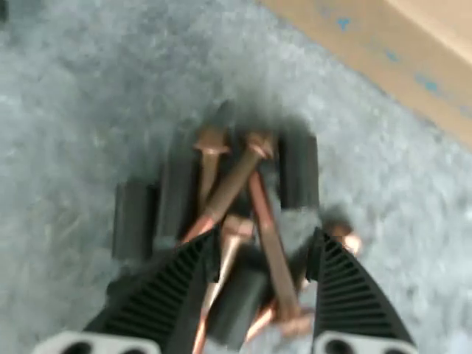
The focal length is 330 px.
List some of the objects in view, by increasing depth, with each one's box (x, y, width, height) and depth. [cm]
cardboard box: [260, 0, 212, 148], 12.7 cm
copper bolt: [249, 172, 62, 164], 14.0 cm
black cylinder: [207, 246, 63, 105], 15.0 cm
black cylinder: [153, 130, 46, 120], 15.1 cm
copper bolt: [202, 215, 52, 98], 15.2 cm
black cylinder: [112, 179, 45, 84], 15.3 cm
black cylinder: [279, 131, 40, 78], 15.3 cm
copper bolt: [245, 277, 65, 64], 15.3 cm
copper bolt: [327, 223, 34, 32], 15.5 cm
copper bolt: [181, 133, 93, 110], 15.5 cm
copper bolt: [194, 126, 35, 86], 15.5 cm

